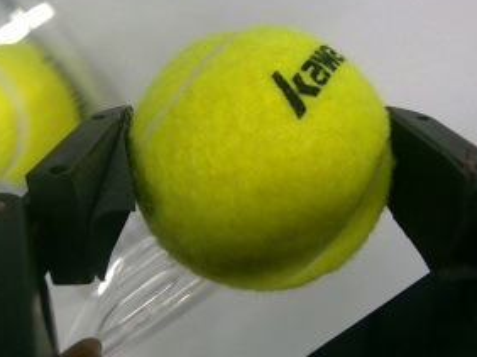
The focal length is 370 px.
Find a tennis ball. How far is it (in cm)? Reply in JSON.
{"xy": [261, 154], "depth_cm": 7.2}
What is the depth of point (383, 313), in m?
0.25
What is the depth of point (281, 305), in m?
0.24
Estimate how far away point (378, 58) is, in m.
0.23
